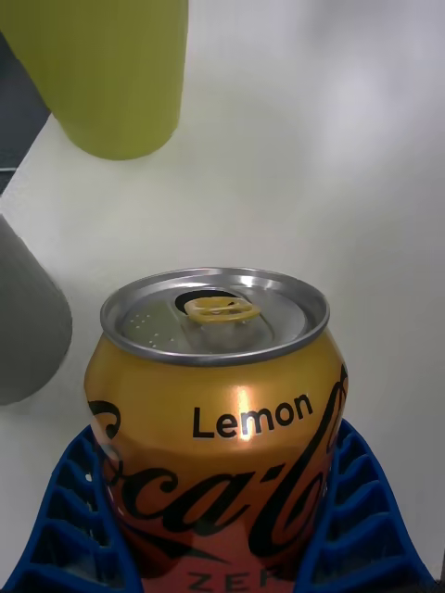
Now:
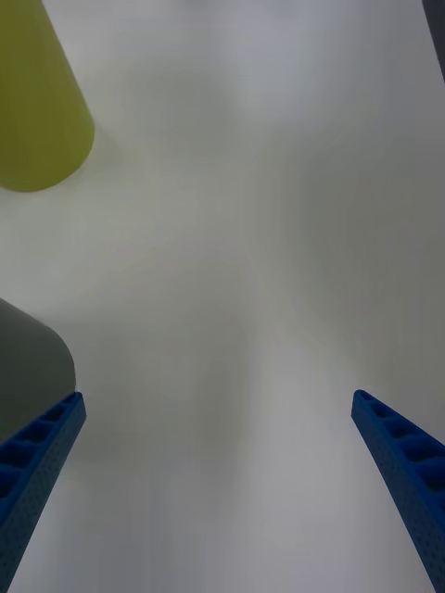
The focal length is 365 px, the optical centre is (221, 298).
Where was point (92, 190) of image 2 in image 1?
[151, 176]
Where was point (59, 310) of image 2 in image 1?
[77, 276]
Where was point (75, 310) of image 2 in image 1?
[92, 283]
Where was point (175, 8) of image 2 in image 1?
[295, 37]
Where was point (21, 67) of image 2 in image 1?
[144, 54]
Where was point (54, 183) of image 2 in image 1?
[119, 154]
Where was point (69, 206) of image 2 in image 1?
[125, 181]
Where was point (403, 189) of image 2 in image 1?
[422, 301]
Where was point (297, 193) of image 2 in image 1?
[331, 263]
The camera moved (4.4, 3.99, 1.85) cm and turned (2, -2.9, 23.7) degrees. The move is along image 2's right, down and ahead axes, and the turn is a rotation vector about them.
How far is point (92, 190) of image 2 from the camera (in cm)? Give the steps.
Same point in image 1: (151, 176)
Lens distortion: small
Corrected for the turn = (151, 176) rotated by (-2, 2.9, -23.7) degrees = (131, 225)
Disparity in x = 131 − 92 = 39 px
Pixels from centre = 131 − 221 = -90 px
Depth = (focal length × move right − pixels from centre × move ahead) ÷ disparity = (365 × 4.4 − (-90) × 1.85) ÷ 39 = (1606 − (-166.5)) ÷ 39 = 1772.5 ÷ 39 = 45.4 cm
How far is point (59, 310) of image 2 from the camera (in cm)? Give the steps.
Same point in image 1: (77, 276)
Lens distortion: small
Corrected for the turn = (77, 276) rotated by (-2, 2.9, -23.7) degrees = (103, 344)
Disparity in x = 103 − 59 = 44 px
Pixels from centre = 103 − 221 = -118 px
Depth = (focal length × move right − pixels from centre × move ahead) ÷ disparity = (365 × 4.4 − (-118) × 1.85) ÷ 44 = (1606 − (-218.3)) ÷ 44 = 1824.3 ÷ 44 = 41.5 cm
